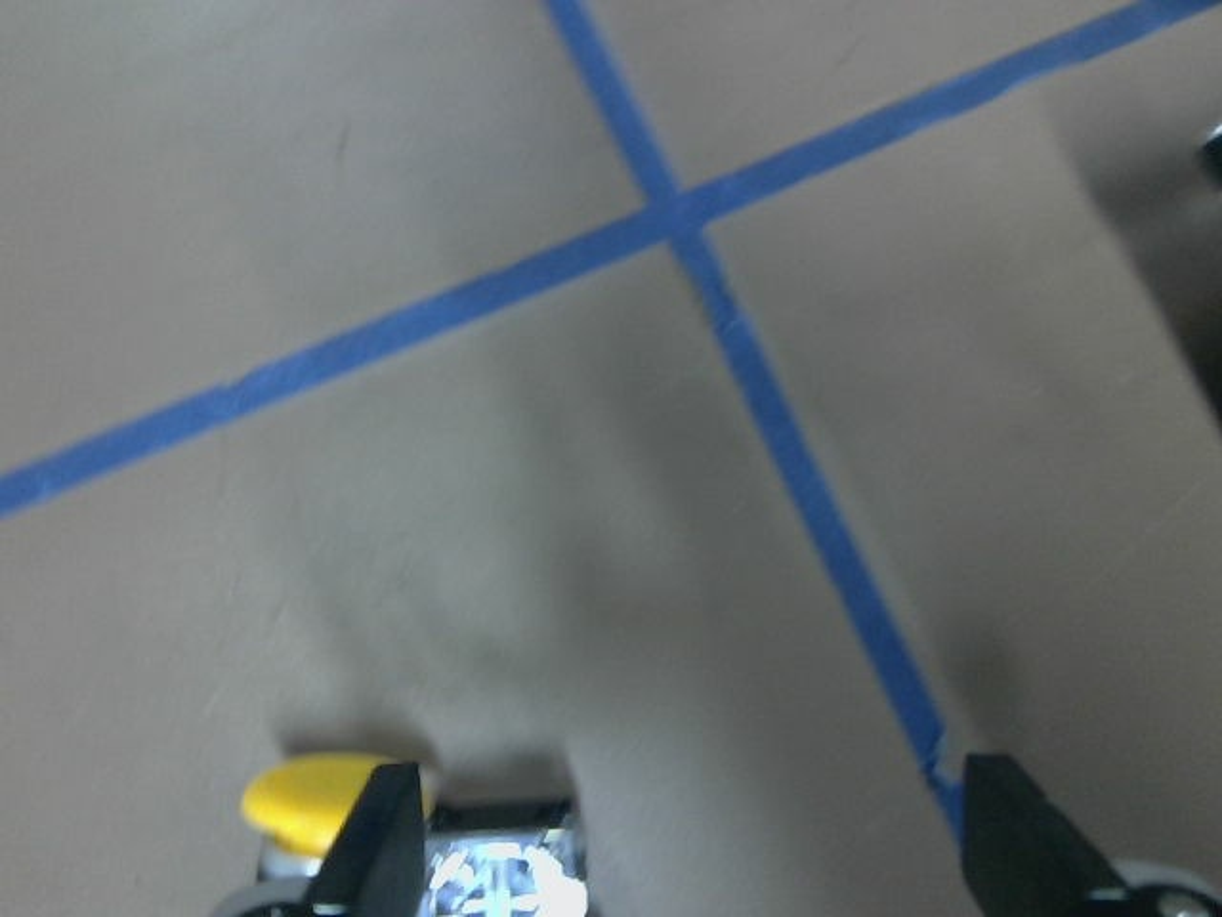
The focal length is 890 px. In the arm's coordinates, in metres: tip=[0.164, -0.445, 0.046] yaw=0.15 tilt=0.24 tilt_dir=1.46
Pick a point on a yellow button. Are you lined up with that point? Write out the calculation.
Yellow button: pixel (298, 801)
Spot straight below the gripper: (656, 726)
Gap right in the picture ≈ -0.077 m
Gap up in the picture ≈ -0.009 m
Picture right, in the arm's axes = (cos(yaw), sin(yaw)) = (cos(0.15), sin(0.15)) = (0.989, 0.149)
Picture up, in the arm's axes = (-sin(yaw), cos(yaw)) = (-0.149, 0.989)
Move = gap right × picture right + gap up × picture up = -0.077 × (0.989, 0.149) + (-0.009) × (-0.149, 0.989) = (-0.075, -0.020) m
Target = tip + move = (0.164, -0.445) + (-0.075, -0.020) = (0.089, -0.465) m
Length of the move = √((-0.075)² + (-0.020)²) = 0.078 m
Lined up (within 0.02 m)? 0.078 ≥ 0.02, so no
